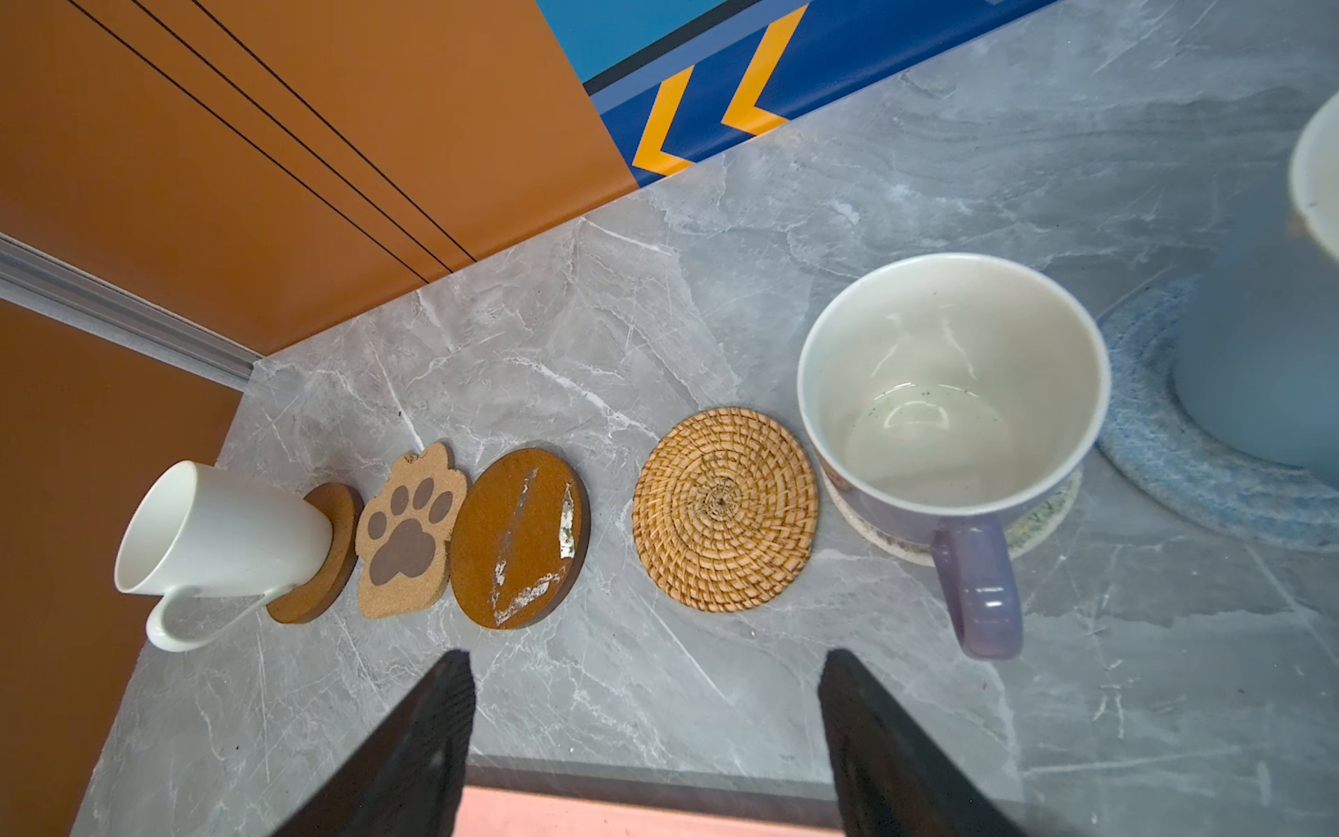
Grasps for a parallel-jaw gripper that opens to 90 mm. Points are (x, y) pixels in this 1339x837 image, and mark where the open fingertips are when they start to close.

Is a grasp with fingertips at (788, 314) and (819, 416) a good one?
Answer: No

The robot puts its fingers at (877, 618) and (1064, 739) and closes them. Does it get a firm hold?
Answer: No

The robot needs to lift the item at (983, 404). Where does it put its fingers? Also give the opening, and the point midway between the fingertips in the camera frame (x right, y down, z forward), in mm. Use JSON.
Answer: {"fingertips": [[792, 435], [1069, 524]], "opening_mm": 90, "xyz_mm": [94, 23, 171]}

